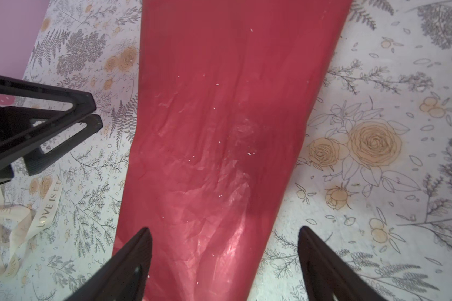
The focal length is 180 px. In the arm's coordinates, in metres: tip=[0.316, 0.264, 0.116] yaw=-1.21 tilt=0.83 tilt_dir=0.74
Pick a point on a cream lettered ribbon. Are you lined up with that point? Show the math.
Cream lettered ribbon: at (34, 225)
Where the gripper would land if lowered vertically: (255, 219)
Gap right in the image ~ -0.360 m
Gap up in the image ~ -0.022 m
Image right, in the arm's axes = (cos(yaw), sin(yaw)) = (cos(-1.21), sin(-1.21)) = (0.353, -0.936)
Image up, in the arm's axes = (-sin(yaw), cos(yaw)) = (0.936, 0.353)
Move = gap right * image right + gap up * image up = -0.360 * (0.353, -0.936) + (-0.022) * (0.936, 0.353) = (-0.148, 0.329) m
Target = tip + move = (0.316, 0.264) + (-0.148, 0.329) = (0.168, 0.593) m
Length of the move = sqrt((-0.148)**2 + 0.329**2) = 0.361 m
Lined up (within 0.02 m)? 0.361 >= 0.02, so no
